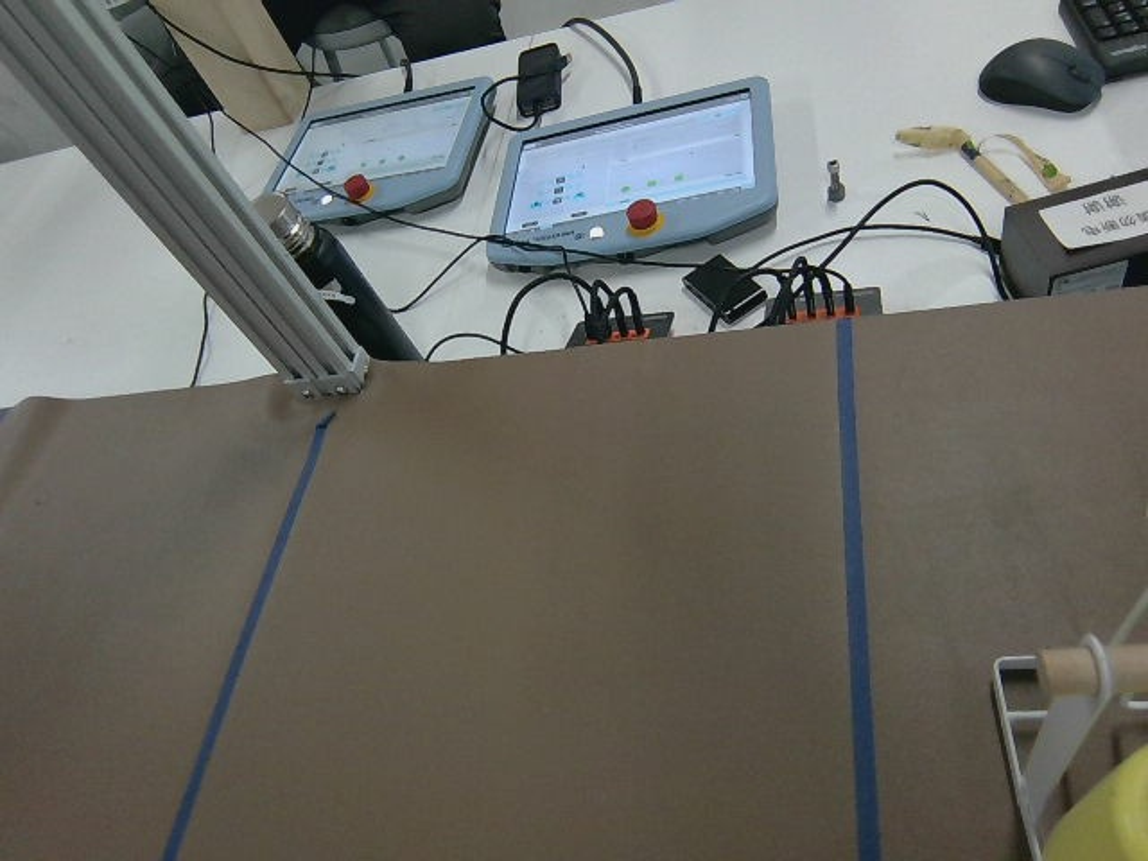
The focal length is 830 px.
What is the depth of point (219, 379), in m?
0.919
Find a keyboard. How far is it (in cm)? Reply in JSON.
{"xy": [1109, 27], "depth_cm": 77.7}
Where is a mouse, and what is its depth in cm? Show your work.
Location: (1043, 72)
Edge pixels: (1038, 106), (1048, 40)
Span in the image = sqrt((1048 - 1038)^2 + (106 - 40)^2) = 67 px
Physical span: about 6.3 cm
Distance from the camera = focal length * physical span / span in the image = 830 * 6.3 / 67 = 78.0 cm
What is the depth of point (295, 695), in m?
0.528
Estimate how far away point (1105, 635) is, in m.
0.404
